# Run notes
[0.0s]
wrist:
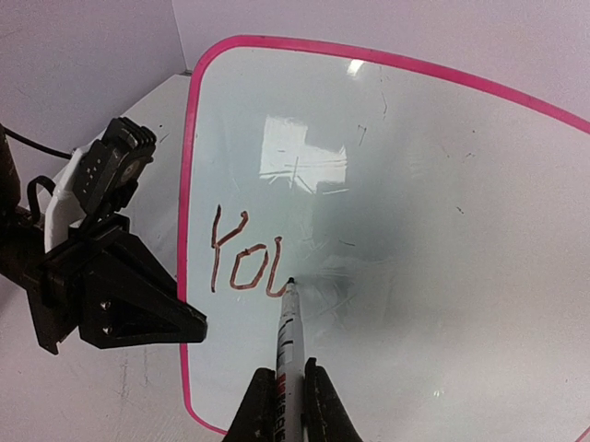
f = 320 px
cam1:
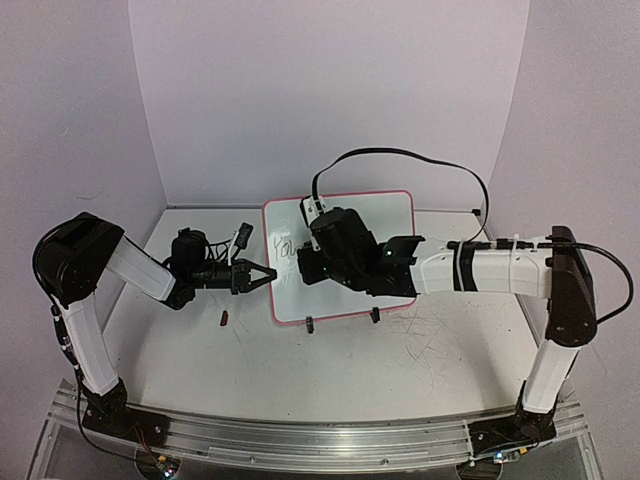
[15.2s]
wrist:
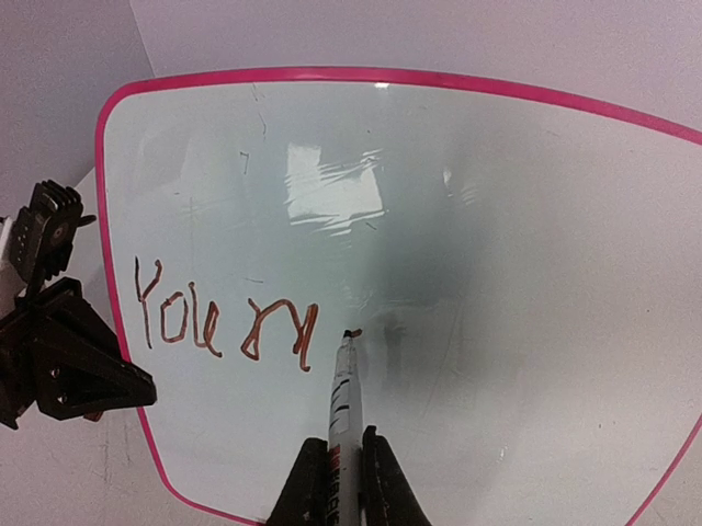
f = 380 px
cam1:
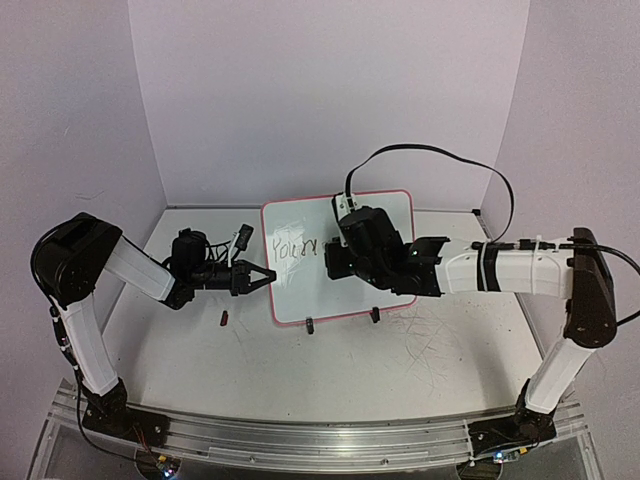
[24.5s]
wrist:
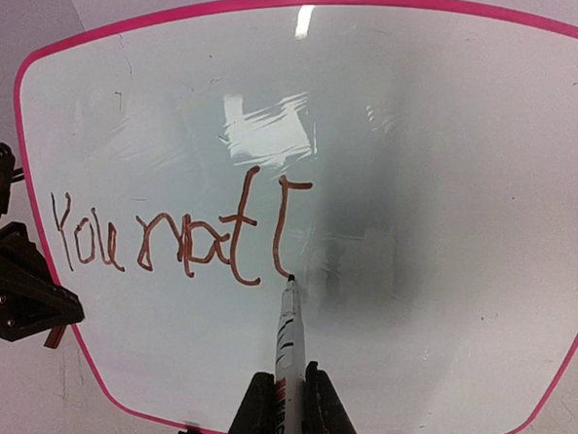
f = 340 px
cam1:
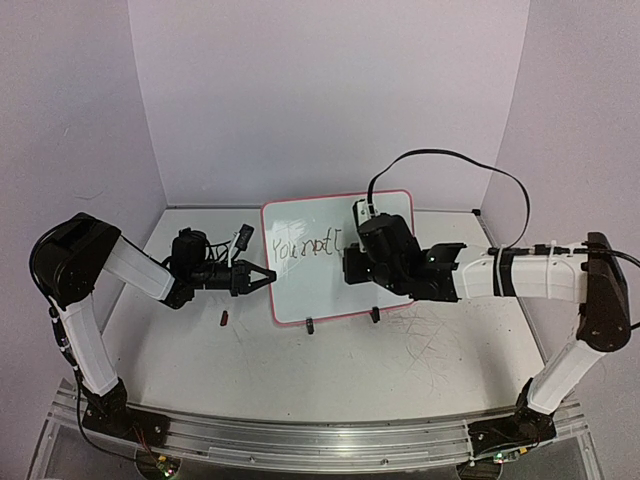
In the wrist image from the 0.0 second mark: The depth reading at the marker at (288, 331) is 11 cm.
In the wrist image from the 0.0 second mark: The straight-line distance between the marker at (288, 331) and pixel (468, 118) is 11 cm.
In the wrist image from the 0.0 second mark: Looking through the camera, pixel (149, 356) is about 29 cm away.
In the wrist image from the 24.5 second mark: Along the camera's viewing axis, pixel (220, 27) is 12 cm out.
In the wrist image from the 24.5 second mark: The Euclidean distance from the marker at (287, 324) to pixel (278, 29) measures 11 cm.
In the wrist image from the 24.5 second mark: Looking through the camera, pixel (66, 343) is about 30 cm away.
